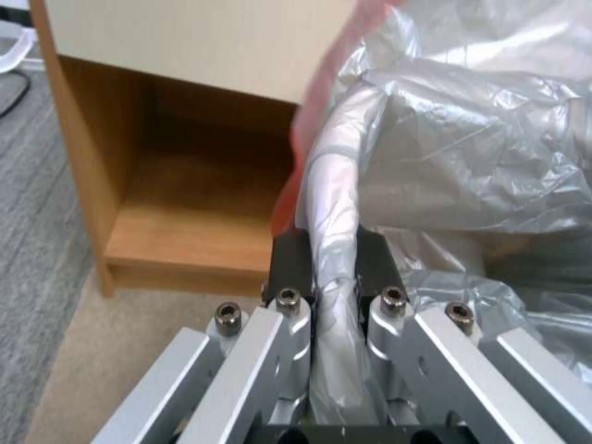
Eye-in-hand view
Find the distance between the spot at pixel (267, 207) and the camera. -> around 52.8 centimetres
The spot at pixel (65, 61) and the spot at pixel (93, 105): which is further from the camera? -> the spot at pixel (93, 105)
Could you check if the spot at pixel (169, 132) is closer to the camera than 30 centimetres? (Y/N) -> N
How far into the scene is the spot at pixel (139, 174), counting from the camera? -> around 49.9 centimetres
Say the depth of the spot at pixel (148, 271). -> around 43.7 centimetres
The spot at pixel (131, 155) — depth? -> around 48.2 centimetres
The spot at pixel (139, 174) from the spot at pixel (169, 132), distance? -> around 10.9 centimetres
